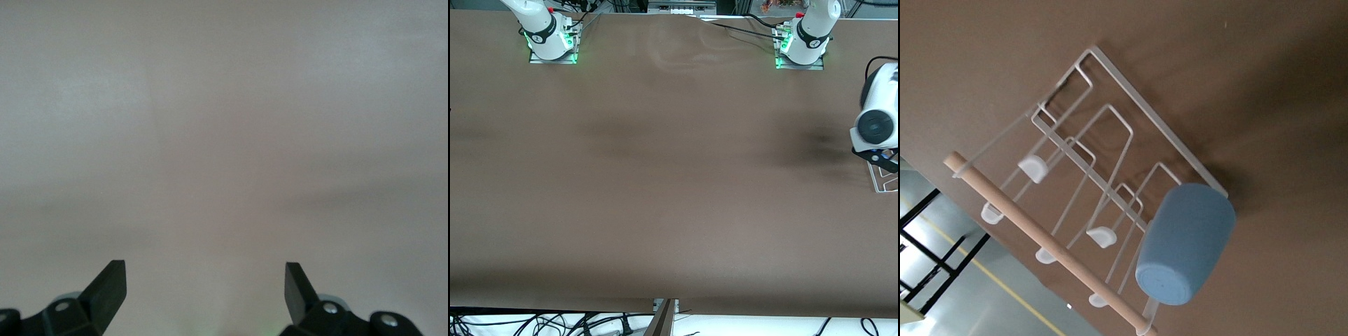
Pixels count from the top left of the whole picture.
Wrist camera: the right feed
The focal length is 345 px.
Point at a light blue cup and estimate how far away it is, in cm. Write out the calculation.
Pixel: (1185, 244)
Edges: (1154, 299), (1212, 188)
Size in pixels = sqrt((1212 - 1154)^2 + (299 - 188)^2) = 125 px
Real size ≈ 11.4 cm
Depth = focal length * real size / size in pixels = 345 * 11.4 / 125 = 31.5 cm
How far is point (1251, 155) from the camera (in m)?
0.349
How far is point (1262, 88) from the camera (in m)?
0.302
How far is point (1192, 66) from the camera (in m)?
0.313
